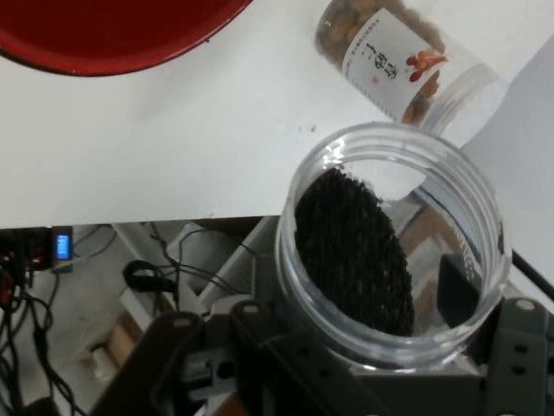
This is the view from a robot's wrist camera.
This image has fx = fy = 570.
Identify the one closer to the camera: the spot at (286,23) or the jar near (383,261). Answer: The jar near (383,261).
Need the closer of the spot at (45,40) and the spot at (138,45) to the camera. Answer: The spot at (45,40).
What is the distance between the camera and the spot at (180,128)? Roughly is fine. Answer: Approx. 38 cm.
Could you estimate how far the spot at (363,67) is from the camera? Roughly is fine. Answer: Approx. 38 cm.
